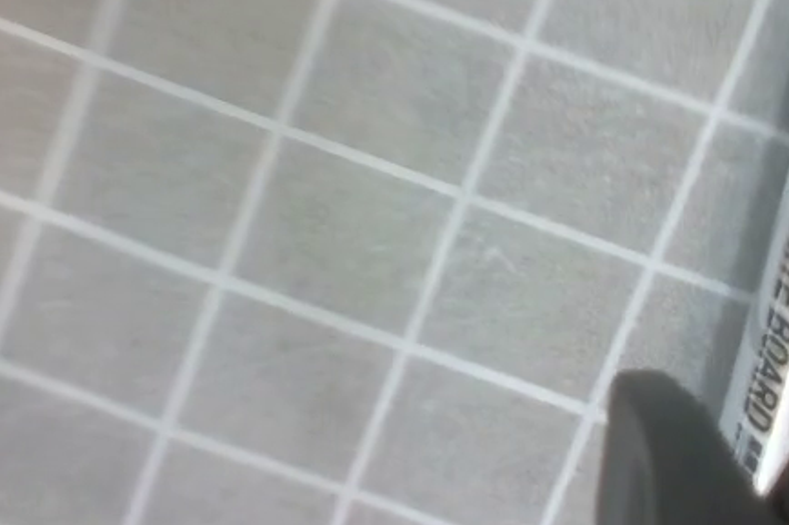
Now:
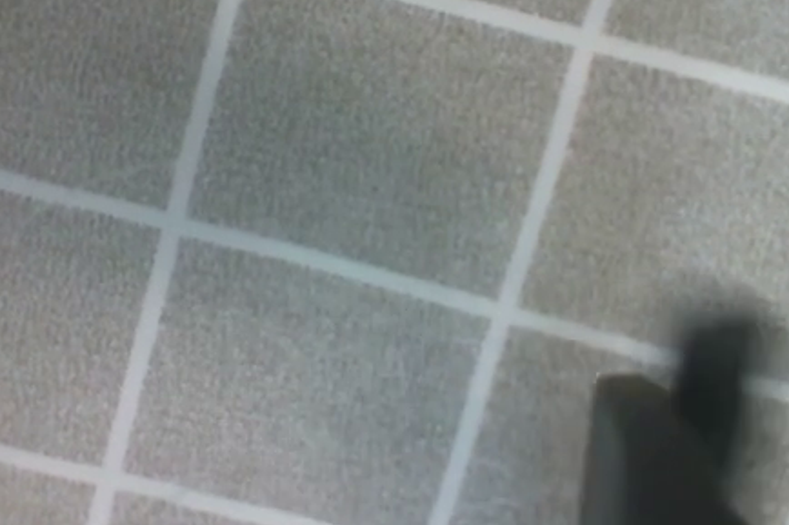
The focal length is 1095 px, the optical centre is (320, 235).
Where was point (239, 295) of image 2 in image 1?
[363, 21]
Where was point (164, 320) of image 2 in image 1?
[316, 34]
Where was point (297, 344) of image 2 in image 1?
[396, 55]
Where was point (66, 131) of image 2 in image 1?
out of view
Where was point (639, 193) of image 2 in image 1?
out of view
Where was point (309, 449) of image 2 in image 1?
[397, 123]
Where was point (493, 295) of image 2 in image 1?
[518, 32]
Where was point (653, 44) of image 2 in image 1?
out of view
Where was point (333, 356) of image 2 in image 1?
[417, 64]
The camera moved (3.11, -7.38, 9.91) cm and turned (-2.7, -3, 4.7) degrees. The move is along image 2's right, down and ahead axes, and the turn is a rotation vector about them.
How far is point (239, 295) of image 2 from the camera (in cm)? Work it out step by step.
Match in image 1: (363, 21)
Lens distortion: small
Corrected for the turn = (363, 21) rotated by (2.7, 3, -4.7) degrees = (401, -39)
Parallax in y = -39 - 295 = -334 px
Pixels from centre = -39 - 235 = -274 px
Depth = (focal length * move down - pixels from centre * move ahead) / parallax = (1095 * (-7.38) - (-274) * 9.91) / (-334) = (-8081.1 - (-2715.34)) / (-334) = -5365.76 / (-334) = 16.1 cm
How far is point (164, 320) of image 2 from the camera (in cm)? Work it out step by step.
Match in image 1: (316, 34)
Lens distortion: small
Corrected for the turn = (316, 34) rotated by (2.7, 3, -4.7) degrees = (355, -21)
Parallax in y = -21 - 320 = -341 px
Pixels from centre = -21 - 235 = -256 px
Depth = (focal length * move down - pixels from centre * move ahead) / parallax = (1095 * (-7.38) - (-256) * 9.91) / (-341) = (-8081.1 - (-2536.96)) / (-341) = -5544.14 / (-341) = 16.3 cm
